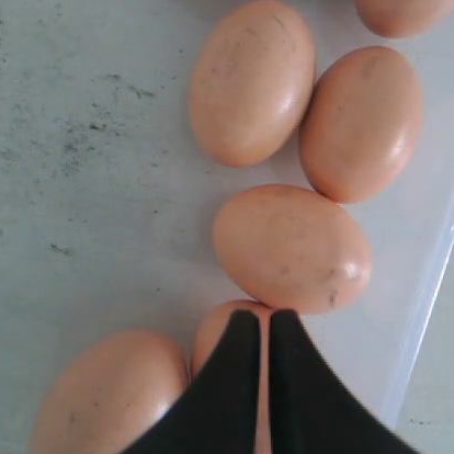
Width of the brown egg at pixel 253,78 please. I need it in cm.
=> 3.9 centimeters.
From the camera, how far is the brown egg at pixel 253,78, in cm?
=> 17.1 centimeters.
I'd like the real length of the brown egg at pixel 253,78, please. I need it in cm.
=> 5.6 centimeters.
